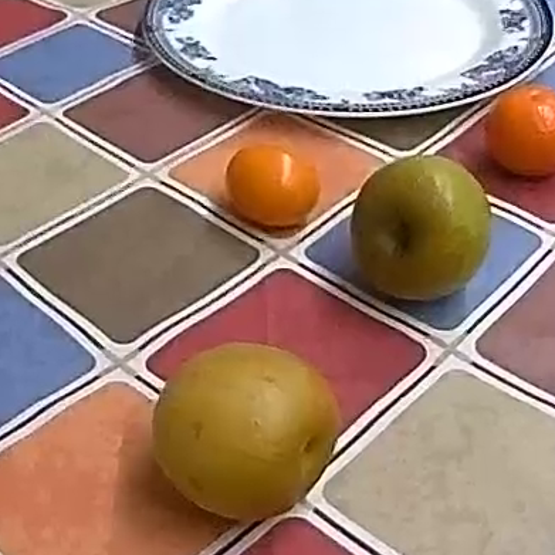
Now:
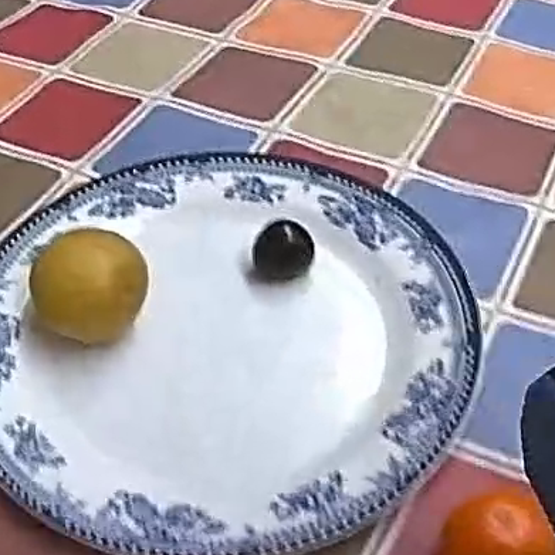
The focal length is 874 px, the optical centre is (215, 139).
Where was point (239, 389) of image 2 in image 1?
[358, 46]
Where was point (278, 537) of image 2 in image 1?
[364, 105]
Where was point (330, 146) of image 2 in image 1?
out of view
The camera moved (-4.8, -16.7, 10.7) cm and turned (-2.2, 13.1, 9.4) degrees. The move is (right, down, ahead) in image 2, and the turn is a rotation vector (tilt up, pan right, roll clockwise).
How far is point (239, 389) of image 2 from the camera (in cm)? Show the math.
Match in image 1: (358, 46)
Lens distortion: too large to triangulate
Estimated depth ≈ 33.7 cm
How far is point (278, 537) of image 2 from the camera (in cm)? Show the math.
Match in image 1: (364, 105)
Lens distortion: too large to triangulate
Estimated depth ≈ 27.3 cm
